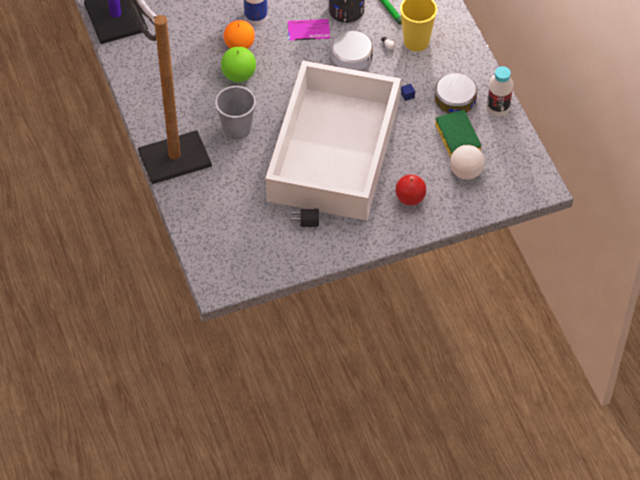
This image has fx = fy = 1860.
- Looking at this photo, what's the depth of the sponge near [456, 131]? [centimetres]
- 367 cm
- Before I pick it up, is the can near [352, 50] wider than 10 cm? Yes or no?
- no
